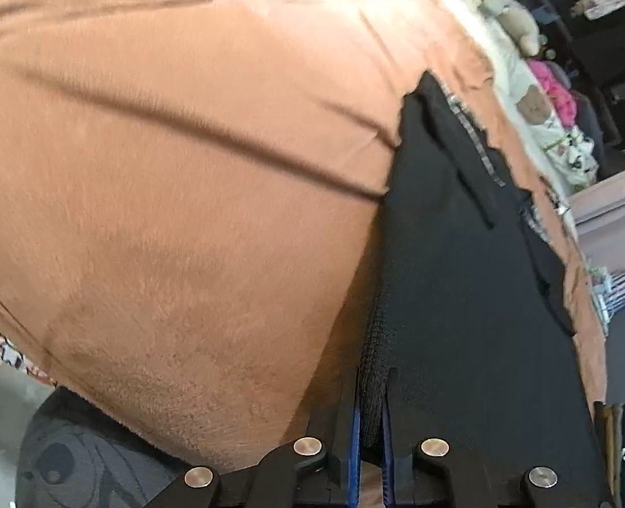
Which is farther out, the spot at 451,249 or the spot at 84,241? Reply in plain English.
Between the spot at 451,249 and the spot at 84,241, the object deeper in the scene is the spot at 451,249.
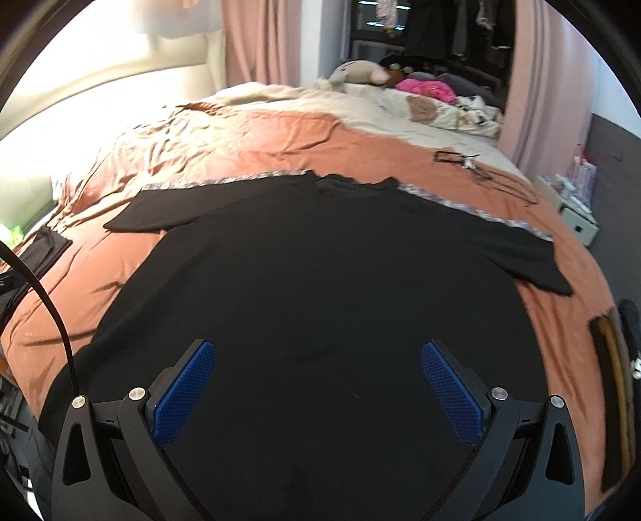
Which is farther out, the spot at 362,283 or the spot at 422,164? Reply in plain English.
Between the spot at 362,283 and the spot at 422,164, the object deeper in the scene is the spot at 422,164.
